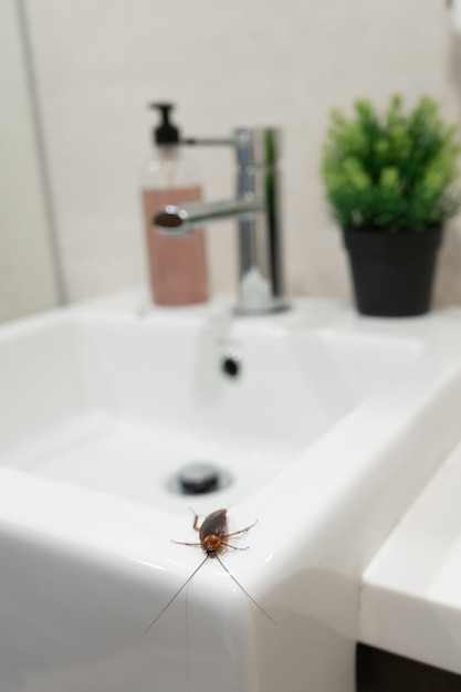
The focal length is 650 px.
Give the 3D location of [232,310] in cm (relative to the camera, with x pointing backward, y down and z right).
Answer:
(-77, -4, 0)

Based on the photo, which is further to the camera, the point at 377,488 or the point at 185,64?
the point at 185,64

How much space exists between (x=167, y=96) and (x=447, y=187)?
0.38m

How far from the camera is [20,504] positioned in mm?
364

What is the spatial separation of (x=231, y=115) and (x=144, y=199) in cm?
15

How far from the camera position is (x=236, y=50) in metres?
0.76

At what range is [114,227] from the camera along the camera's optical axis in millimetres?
926

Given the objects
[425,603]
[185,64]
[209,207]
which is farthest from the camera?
[185,64]

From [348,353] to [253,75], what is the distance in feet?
1.17

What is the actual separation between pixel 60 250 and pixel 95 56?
0.28 meters

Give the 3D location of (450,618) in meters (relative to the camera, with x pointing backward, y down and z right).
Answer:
(-0.35, 0.15, 0.12)

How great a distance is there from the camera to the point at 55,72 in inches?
35.3

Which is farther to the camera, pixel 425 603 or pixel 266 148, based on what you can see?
pixel 266 148

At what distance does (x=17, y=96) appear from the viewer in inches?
35.6

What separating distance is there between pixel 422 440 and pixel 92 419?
1.48 ft

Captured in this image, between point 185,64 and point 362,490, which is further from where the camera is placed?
point 185,64

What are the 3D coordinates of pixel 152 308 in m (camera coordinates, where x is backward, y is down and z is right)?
(-0.80, -0.05, -0.10)

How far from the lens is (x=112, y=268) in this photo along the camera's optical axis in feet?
3.10

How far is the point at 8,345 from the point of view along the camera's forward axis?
0.72 meters

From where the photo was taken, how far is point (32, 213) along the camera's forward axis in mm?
948

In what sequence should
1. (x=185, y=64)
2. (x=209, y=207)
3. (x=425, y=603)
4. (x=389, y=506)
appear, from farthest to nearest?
(x=185, y=64)
(x=209, y=207)
(x=389, y=506)
(x=425, y=603)

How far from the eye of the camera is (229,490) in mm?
632

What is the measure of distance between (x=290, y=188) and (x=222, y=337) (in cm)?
21
